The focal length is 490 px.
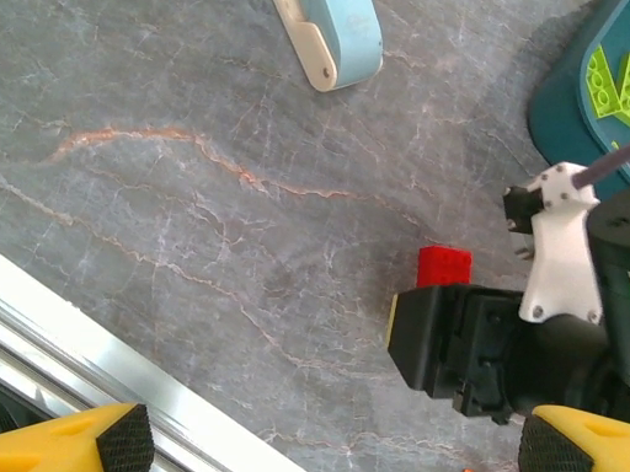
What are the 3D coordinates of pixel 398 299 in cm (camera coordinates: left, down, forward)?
(-5.0, 3.8, 28.7)

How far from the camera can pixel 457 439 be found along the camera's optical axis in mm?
335

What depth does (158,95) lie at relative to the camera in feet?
0.971

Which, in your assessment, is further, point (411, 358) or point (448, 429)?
point (448, 429)

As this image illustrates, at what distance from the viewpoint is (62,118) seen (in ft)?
0.905

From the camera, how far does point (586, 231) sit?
15.6cm

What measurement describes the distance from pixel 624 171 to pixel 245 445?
0.317m

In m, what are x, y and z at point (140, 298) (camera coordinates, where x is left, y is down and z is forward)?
(0.099, 0.036, 0.277)

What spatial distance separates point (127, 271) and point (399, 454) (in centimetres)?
21.1

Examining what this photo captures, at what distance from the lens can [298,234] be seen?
0.315 m

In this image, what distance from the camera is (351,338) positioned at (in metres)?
0.317

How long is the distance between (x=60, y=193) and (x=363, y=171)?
7.39 inches

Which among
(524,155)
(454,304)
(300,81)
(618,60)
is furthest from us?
(618,60)

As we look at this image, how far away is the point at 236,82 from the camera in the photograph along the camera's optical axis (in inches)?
12.38

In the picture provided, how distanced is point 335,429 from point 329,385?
28mm

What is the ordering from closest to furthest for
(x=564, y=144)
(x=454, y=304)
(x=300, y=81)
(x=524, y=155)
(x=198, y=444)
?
(x=454, y=304)
(x=198, y=444)
(x=300, y=81)
(x=564, y=144)
(x=524, y=155)

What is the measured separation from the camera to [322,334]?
0.311 m

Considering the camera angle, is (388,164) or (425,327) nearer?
(425,327)

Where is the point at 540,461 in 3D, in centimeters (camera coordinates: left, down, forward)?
(-4.1, 4.1, 8.4)

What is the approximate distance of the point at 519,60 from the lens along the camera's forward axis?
0.402 m

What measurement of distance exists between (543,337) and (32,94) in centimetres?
29.5

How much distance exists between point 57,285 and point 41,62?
126mm

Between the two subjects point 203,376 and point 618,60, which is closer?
point 203,376
